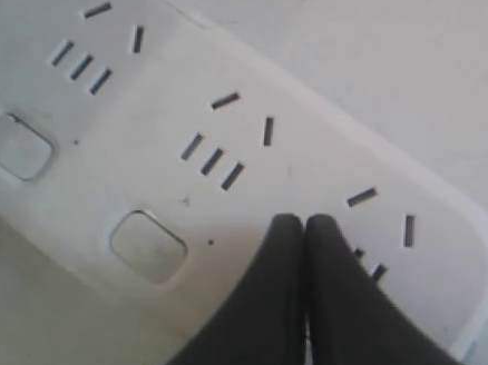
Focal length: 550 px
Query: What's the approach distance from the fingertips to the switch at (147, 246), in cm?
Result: 1.6 cm
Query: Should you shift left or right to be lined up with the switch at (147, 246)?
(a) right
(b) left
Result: (b) left
